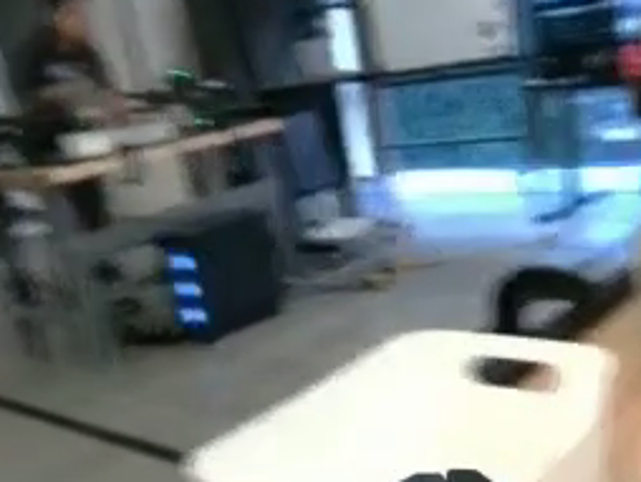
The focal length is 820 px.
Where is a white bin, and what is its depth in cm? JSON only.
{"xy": [402, 417], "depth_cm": 50.7}
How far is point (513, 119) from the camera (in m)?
4.601
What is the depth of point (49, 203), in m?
3.387
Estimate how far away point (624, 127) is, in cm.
426.4
